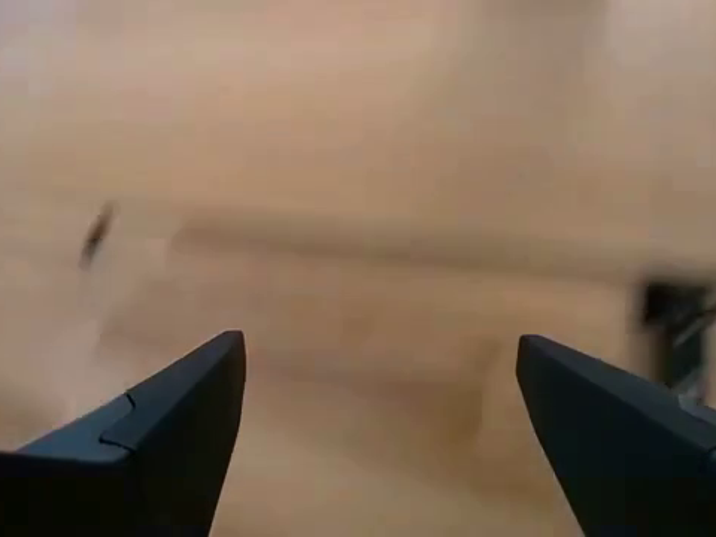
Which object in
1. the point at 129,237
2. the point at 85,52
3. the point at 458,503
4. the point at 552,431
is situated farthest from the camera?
the point at 85,52

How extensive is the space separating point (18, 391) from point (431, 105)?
39.1 cm

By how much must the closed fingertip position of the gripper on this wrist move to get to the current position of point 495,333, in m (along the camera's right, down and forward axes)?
(0.075, 0.021, 0.187)

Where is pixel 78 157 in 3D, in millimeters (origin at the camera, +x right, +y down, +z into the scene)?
(-247, -98, 420)

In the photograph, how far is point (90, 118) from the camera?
426mm

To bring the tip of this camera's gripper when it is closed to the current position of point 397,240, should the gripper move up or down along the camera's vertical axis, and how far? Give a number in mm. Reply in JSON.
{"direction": "up", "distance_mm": 37}

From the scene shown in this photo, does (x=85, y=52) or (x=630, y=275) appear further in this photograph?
(x=85, y=52)

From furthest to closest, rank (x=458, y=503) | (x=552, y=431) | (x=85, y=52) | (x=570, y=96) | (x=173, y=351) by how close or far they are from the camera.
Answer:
1. (x=85, y=52)
2. (x=173, y=351)
3. (x=570, y=96)
4. (x=458, y=503)
5. (x=552, y=431)

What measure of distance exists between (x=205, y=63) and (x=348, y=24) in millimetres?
126

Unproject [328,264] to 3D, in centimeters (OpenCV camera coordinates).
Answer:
(-2.0, -0.3, 33.5)

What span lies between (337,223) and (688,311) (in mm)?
216

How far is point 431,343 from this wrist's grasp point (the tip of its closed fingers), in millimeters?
201

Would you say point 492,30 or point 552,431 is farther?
point 492,30

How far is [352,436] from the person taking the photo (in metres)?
0.305

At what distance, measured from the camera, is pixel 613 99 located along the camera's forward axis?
1.009 ft

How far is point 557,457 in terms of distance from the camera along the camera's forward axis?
93 mm

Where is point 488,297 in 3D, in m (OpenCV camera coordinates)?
(0.081, 0.018, 0.302)

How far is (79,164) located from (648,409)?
0.463 m

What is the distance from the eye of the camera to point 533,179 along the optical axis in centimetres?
31.0

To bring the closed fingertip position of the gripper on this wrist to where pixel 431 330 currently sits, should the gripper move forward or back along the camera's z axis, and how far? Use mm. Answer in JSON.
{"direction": "forward", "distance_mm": 197}

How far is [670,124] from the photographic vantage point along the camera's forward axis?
295 mm

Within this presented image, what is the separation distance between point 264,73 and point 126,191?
0.492ft

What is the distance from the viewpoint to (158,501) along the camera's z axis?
6.4 centimetres

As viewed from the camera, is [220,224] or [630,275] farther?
[220,224]

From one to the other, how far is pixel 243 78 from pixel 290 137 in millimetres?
73

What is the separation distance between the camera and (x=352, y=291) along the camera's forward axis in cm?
32.6

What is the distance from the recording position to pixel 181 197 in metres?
0.381
